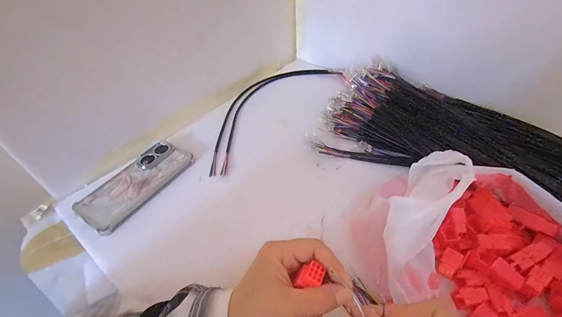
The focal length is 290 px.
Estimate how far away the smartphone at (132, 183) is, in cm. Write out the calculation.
Edge pixels: (86, 223), (176, 147)
True size parallel to the image plane ≈ 17.4 cm
Size in the image = √((176 − 86)² + (223 − 147)²) = 118 px
Depth = focal length × true size / size in the image = 290 × 17.4 / 118 = 42.8 cm
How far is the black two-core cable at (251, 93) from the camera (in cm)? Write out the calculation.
Edge pixels: (210, 176), (342, 71)
True size parallel to the image plane ≈ 32.7 cm
Size in the image = √((342 − 210)² + (176 − 71)²) = 169 px
Depth = focal length × true size / size in the image = 290 × 32.7 / 169 = 56.1 cm
